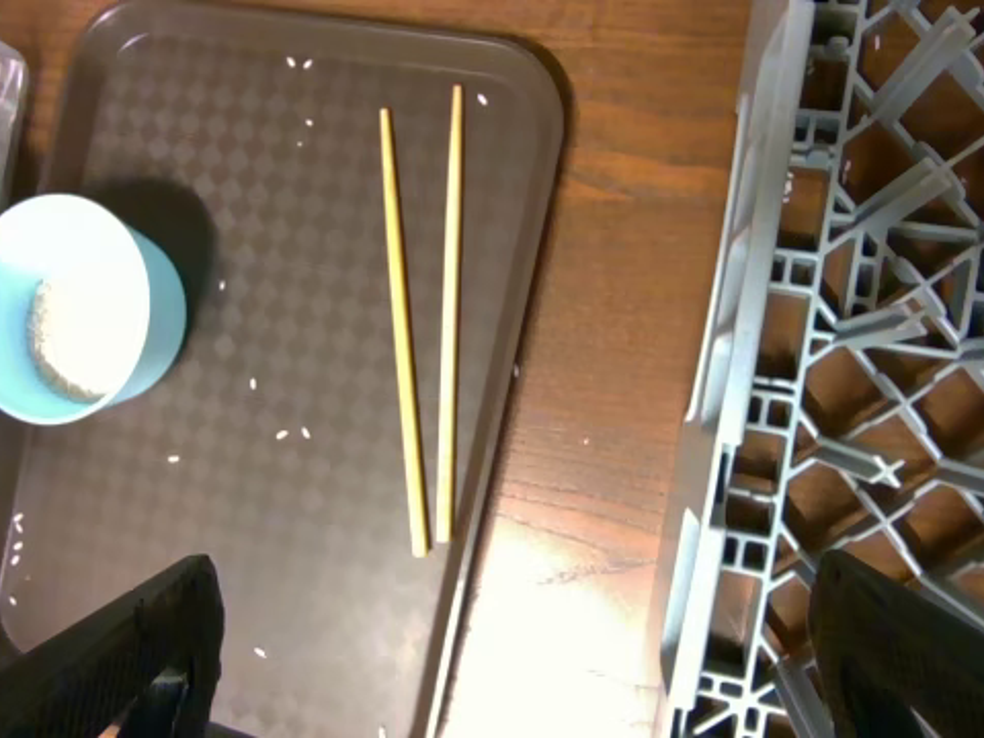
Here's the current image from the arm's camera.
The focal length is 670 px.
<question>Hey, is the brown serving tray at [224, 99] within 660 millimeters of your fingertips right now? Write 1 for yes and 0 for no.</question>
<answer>1</answer>
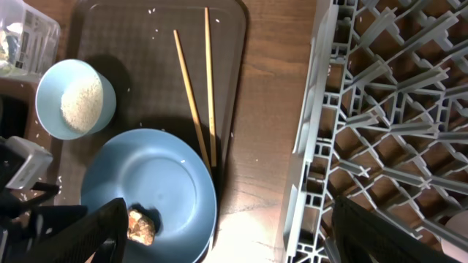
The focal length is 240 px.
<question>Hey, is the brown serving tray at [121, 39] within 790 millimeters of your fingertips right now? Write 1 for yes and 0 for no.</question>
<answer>1</answer>
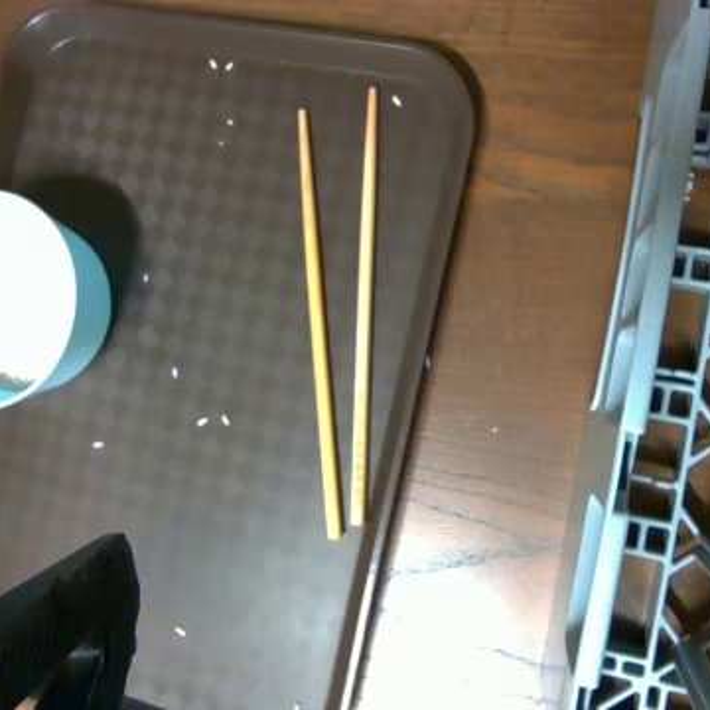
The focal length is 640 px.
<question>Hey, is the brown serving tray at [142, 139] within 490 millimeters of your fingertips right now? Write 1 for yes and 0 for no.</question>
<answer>1</answer>
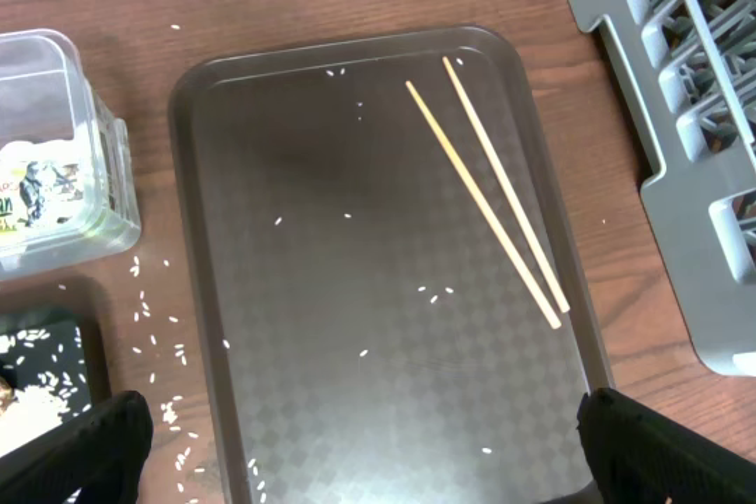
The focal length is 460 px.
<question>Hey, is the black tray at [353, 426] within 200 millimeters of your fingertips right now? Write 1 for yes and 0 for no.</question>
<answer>0</answer>
